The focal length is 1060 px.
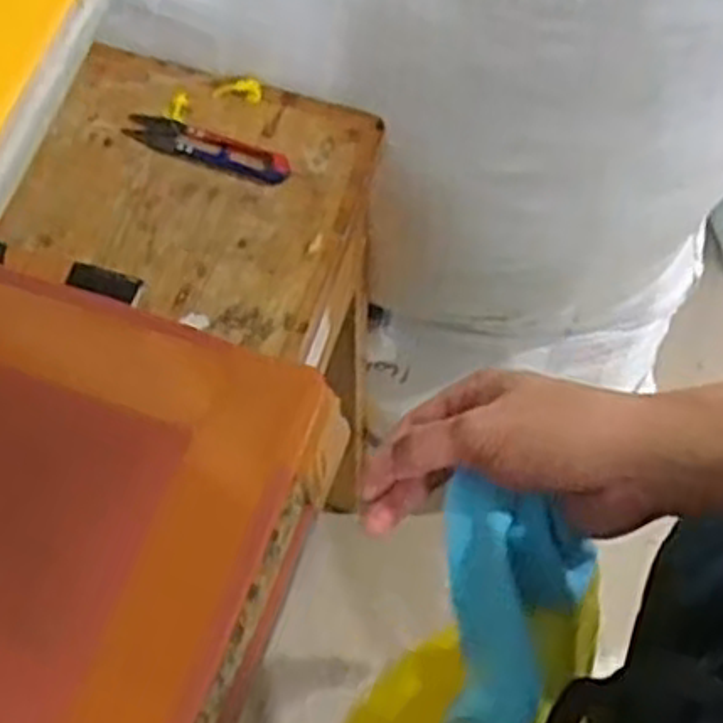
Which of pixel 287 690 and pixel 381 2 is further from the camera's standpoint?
pixel 287 690

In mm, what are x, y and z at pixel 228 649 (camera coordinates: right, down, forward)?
(-56, 121, 444)

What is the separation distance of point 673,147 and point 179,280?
1.182 feet

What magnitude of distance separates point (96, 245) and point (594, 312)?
20.02 inches

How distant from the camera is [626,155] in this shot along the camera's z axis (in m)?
0.748

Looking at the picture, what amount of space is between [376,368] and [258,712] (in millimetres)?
478

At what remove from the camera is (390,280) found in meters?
0.881

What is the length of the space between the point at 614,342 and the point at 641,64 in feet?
1.492

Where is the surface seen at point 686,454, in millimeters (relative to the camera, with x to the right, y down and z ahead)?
(126, 36, 415)

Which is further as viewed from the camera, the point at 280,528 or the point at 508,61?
the point at 508,61

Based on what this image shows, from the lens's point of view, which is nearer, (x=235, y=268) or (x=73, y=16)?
(x=73, y=16)

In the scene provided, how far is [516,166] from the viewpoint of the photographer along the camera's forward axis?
2.424 ft

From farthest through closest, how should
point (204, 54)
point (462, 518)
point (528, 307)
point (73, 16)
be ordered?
point (528, 307) → point (204, 54) → point (462, 518) → point (73, 16)

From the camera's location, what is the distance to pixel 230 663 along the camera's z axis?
0.442 metres

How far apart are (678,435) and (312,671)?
0.975 meters

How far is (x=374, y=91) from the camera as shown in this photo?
0.717m

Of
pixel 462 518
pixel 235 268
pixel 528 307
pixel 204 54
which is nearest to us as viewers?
pixel 462 518

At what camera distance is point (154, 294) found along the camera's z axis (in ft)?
2.157

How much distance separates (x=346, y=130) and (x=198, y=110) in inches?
3.99

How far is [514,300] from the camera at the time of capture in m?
0.889

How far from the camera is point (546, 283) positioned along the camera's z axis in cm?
86.6

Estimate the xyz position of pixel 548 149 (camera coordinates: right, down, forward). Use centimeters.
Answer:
(12.7, -14.5, 73.0)

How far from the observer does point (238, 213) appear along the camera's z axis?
0.676 m
